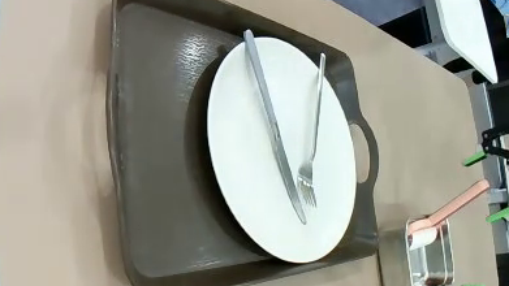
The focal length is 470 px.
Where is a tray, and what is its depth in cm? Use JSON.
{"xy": [181, 237], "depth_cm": 40.5}
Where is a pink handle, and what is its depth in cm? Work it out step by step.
Pixel: (482, 185)
Edge pixels: (409, 234), (488, 184)
Apparent span = √((488 − 409)² + (234 − 184)²) = 93 px
True span ≈ 14.3 cm
Distance from the camera = focal length × true span / apparent span = 470 × 14.3 / 93 = 72.3 cm
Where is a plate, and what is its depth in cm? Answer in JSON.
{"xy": [245, 165], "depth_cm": 46.7}
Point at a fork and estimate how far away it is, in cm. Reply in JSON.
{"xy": [306, 172], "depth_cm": 55.4}
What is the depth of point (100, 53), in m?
0.366
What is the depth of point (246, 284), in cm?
41.7
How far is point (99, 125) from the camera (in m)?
0.356
